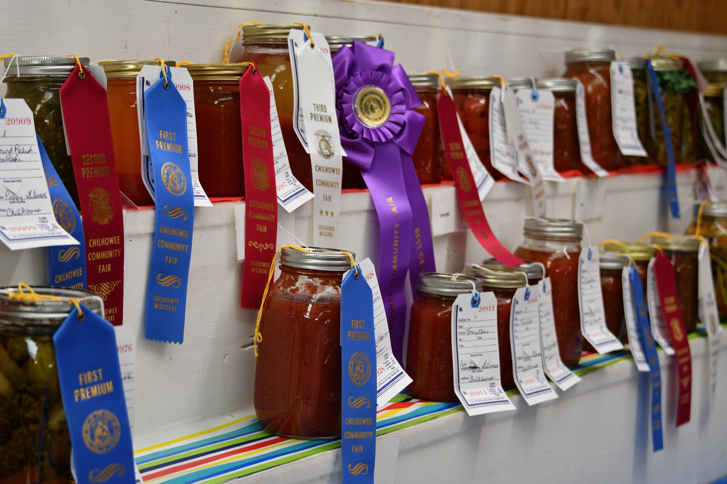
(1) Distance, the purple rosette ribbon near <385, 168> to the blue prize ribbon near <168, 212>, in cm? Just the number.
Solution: 25.3
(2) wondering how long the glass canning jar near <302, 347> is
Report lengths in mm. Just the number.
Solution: 158
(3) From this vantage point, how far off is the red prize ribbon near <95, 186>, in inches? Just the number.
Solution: 32.1
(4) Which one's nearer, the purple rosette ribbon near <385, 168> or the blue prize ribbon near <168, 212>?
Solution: blue prize ribbon
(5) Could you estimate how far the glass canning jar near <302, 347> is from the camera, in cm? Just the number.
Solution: 84.7
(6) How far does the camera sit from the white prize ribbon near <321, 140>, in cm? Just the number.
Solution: 96.1
